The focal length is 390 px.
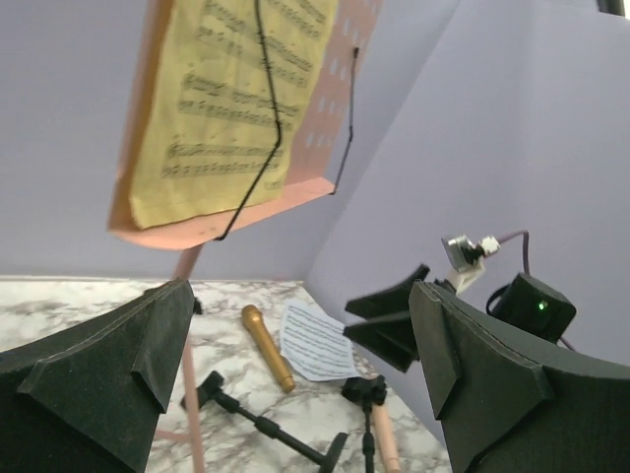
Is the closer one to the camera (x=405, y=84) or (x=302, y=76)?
(x=302, y=76)

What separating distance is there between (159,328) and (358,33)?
1.494ft

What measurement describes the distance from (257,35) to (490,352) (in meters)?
0.264

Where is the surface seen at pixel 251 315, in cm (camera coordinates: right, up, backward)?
(-15.7, -17.5, -90.9)

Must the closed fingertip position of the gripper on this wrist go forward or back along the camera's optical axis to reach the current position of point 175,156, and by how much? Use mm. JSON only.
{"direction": "forward", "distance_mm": 90}

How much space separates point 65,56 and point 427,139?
802mm

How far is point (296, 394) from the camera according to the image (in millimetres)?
812

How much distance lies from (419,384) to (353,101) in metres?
0.730

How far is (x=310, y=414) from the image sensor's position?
78.3 cm

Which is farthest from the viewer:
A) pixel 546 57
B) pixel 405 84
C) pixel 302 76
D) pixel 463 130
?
pixel 405 84

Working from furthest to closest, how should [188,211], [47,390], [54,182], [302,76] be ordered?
[54,182], [302,76], [188,211], [47,390]

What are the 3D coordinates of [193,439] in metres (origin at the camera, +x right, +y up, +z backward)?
(-0.157, -0.248, -0.480)

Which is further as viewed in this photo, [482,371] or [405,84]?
[405,84]

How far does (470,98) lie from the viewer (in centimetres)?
94.4

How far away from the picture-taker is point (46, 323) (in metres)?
0.664

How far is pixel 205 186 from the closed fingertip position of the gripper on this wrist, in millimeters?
163

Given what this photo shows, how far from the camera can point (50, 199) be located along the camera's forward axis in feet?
2.276

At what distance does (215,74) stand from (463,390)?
228mm

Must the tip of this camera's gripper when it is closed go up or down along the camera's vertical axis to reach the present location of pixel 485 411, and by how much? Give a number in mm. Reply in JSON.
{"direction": "down", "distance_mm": 20}

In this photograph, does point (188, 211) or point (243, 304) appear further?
point (243, 304)

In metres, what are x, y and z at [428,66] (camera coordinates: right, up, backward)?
(0.295, 0.467, -1.025)

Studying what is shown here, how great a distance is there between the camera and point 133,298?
2.704ft

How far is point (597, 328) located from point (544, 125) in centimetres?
42.9

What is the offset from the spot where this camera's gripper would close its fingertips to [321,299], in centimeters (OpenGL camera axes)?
(1.7, -16.4, -107.6)

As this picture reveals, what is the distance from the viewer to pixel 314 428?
0.754 meters

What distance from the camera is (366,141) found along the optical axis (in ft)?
3.547

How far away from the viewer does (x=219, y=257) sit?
1.009 metres
